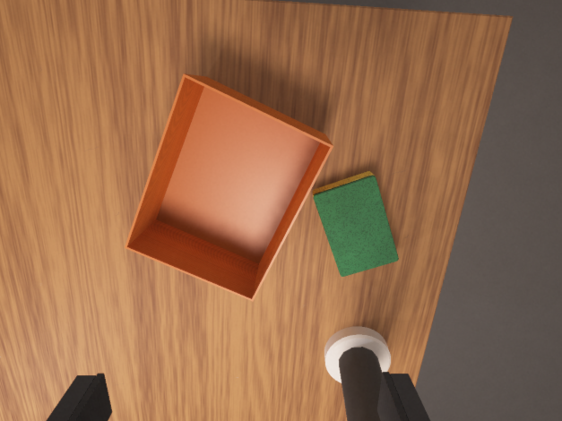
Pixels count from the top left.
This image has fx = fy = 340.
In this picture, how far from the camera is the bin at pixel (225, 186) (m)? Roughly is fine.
That's 0.41 m.
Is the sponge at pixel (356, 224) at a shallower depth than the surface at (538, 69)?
Yes.
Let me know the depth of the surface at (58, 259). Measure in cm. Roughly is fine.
It's roughly 46 cm from the lens.
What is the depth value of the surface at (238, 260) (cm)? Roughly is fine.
Maybe 43 cm.
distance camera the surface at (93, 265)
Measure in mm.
Depth: 461 mm.
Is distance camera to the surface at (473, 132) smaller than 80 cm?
Yes.
